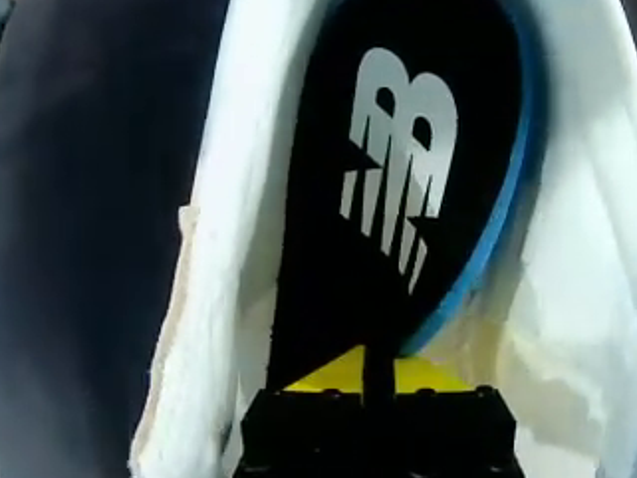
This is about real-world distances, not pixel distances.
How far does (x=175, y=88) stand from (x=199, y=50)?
2.1cm

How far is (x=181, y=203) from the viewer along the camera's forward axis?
0.176 m

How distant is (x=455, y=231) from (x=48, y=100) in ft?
0.844

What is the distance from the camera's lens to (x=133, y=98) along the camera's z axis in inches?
7.53

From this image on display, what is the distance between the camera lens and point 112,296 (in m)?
0.187

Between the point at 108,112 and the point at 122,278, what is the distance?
3.46 inches

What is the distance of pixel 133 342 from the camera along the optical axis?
18.1cm

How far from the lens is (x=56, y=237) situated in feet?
0.674

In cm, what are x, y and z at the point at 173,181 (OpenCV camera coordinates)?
(-6.5, -2.4, 17.8)

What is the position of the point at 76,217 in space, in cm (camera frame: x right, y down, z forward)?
(-13.2, -0.8, 20.0)

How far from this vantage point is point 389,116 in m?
0.102

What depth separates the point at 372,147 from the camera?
0.342 feet

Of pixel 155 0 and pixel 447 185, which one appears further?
pixel 155 0

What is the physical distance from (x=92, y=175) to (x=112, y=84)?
0.165ft

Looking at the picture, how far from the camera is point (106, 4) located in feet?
0.690

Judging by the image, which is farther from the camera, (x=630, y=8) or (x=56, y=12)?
(x=56, y=12)

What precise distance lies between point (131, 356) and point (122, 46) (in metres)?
0.163

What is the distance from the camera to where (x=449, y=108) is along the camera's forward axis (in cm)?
9.8

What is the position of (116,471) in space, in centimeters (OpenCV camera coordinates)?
(-11.5, 12.9, 18.6)

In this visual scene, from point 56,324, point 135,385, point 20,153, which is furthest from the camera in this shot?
point 20,153

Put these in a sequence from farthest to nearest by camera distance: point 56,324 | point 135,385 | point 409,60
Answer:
point 56,324
point 135,385
point 409,60

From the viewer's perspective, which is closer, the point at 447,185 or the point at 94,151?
the point at 447,185

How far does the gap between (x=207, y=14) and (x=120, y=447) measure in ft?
0.738
